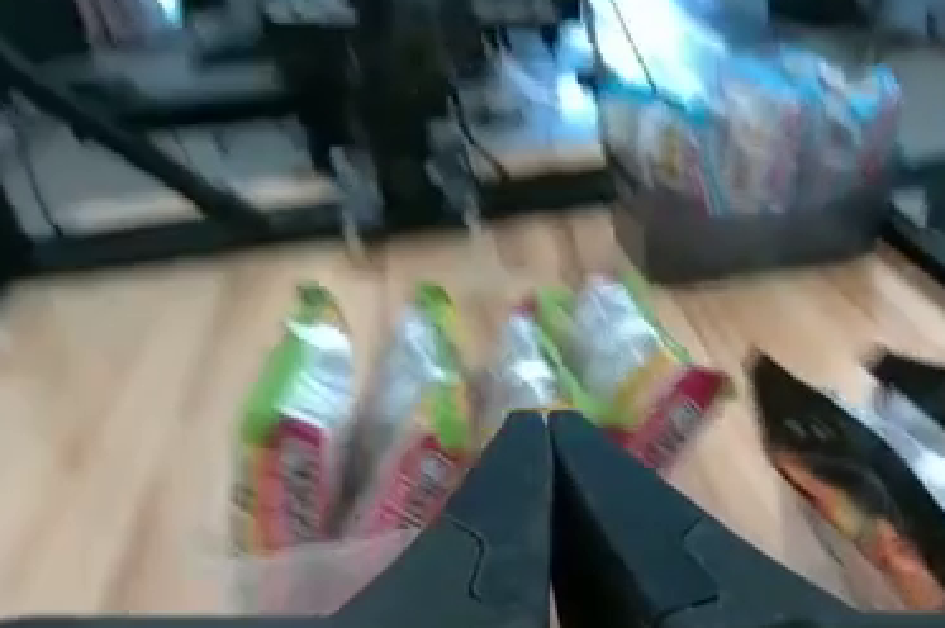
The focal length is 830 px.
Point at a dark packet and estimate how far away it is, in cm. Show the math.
Position in the image: (832, 457)
Opposite edges: (843, 536), (911, 469)
Span in the image = sqrt((911 - 843)^2 + (536 - 469)^2) = 95 px
Actual span: about 3.0 cm
Depth = focal length * actual span / span in the image = 830 * 3.0 / 95 = 26.2 cm
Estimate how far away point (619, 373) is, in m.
0.324
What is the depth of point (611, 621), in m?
0.071
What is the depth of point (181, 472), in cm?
46.6
